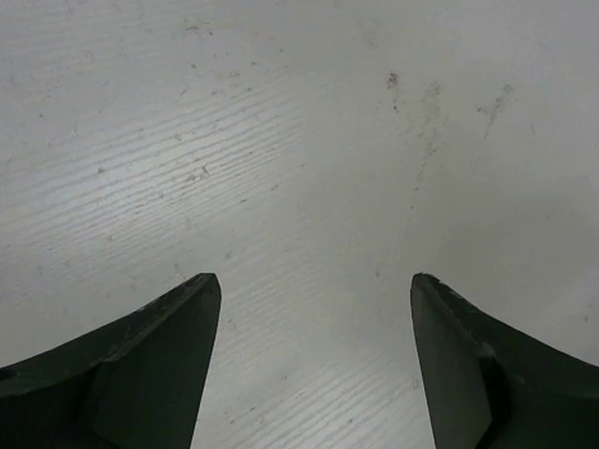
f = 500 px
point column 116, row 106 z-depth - 0.221 m
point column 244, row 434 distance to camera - 0.215 m
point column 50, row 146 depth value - 0.207 m
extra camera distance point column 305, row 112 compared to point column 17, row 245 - 0.066 m
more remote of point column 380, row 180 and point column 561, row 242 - point column 561, row 242
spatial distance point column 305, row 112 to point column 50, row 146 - 0.120 m
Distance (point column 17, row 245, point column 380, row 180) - 0.174 m
